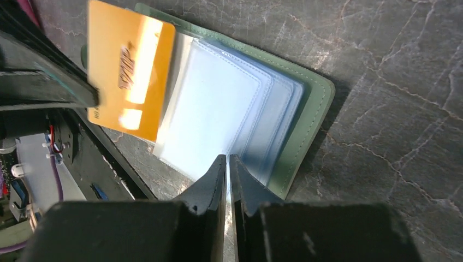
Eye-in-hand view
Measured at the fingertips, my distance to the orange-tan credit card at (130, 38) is 9.7cm.
